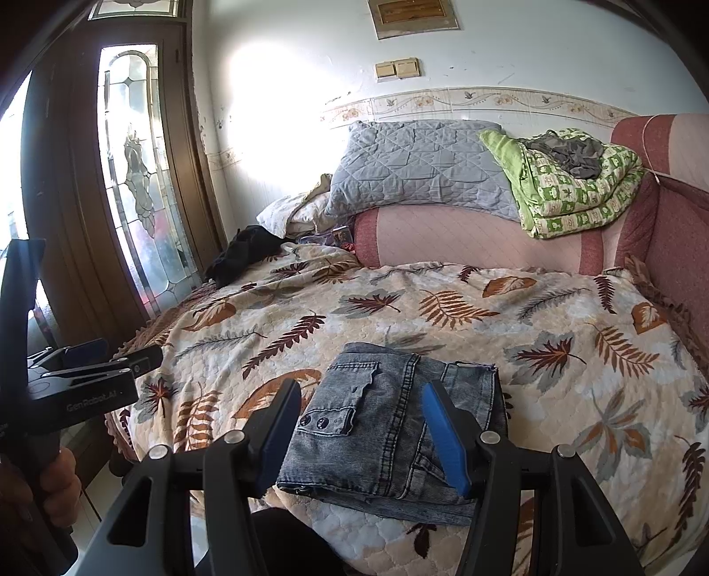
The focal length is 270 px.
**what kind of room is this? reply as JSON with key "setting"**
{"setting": "bedroom"}

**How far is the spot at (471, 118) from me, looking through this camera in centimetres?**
I'd say 72.5 centimeters.

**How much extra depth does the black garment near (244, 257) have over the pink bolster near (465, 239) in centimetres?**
Looks like 18.5 centimeters.

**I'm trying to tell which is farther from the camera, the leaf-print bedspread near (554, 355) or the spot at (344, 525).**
That's the leaf-print bedspread near (554, 355).

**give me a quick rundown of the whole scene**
A folded piece of grey denim lies on a bed with a leaf-print cover, with dark gripper jaws in front of it. A grey quilted pillow and a green patterned quilt sit along the pink headboard at the back. On the left there's a wooden door with decorative glass, and a hand holding another dark gripper device.

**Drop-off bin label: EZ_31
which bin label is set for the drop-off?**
The drop-off bin label is EZ_31.

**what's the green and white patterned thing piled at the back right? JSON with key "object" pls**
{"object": "folded quilt"}

